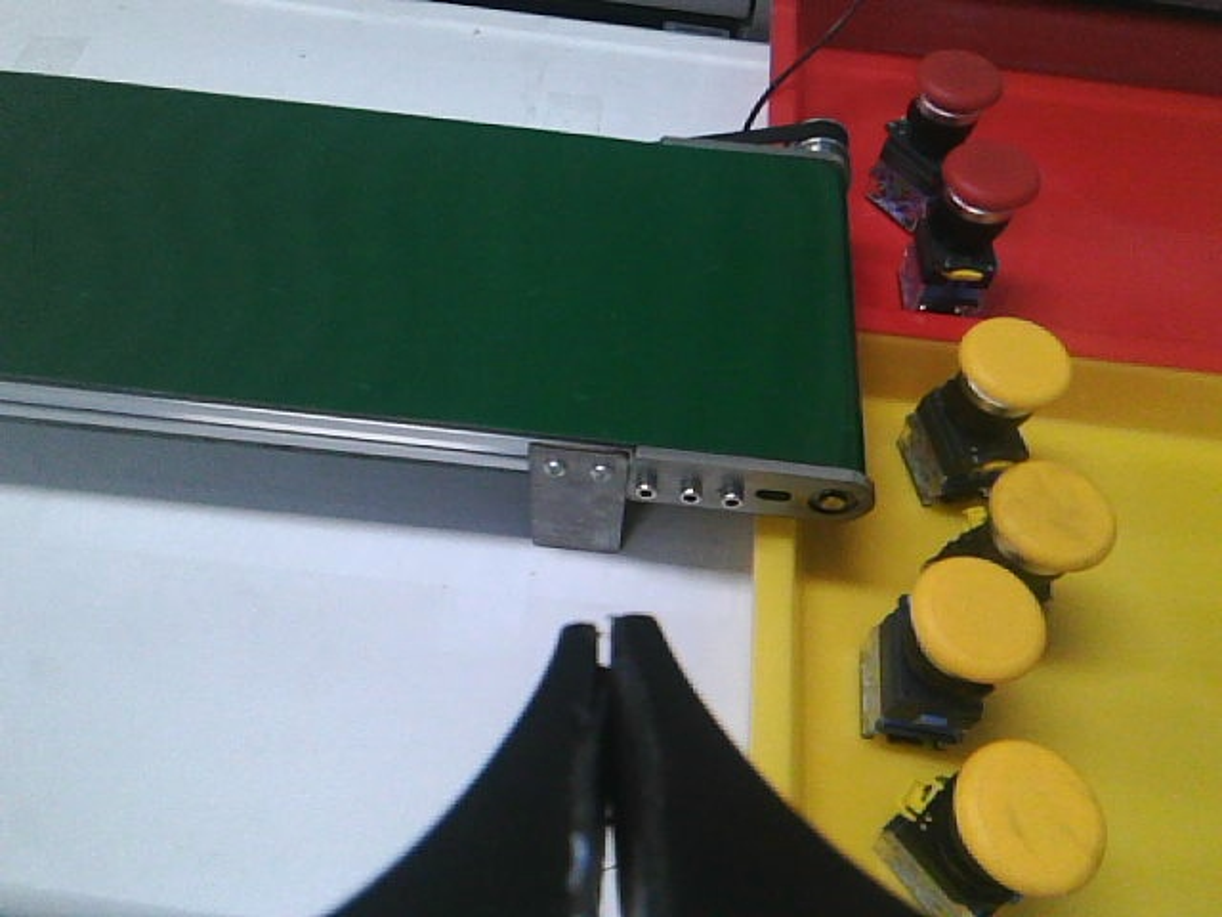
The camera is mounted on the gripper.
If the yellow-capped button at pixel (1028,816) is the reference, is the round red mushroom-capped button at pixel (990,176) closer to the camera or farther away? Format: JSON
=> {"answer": "farther"}
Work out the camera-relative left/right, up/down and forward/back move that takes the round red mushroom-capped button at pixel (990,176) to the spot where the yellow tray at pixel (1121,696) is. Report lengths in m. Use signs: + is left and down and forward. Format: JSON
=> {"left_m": -0.033, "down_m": 0.196, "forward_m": -0.035}
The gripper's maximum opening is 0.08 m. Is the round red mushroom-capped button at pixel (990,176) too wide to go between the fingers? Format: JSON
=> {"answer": false}
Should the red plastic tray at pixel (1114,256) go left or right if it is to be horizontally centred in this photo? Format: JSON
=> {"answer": "left"}
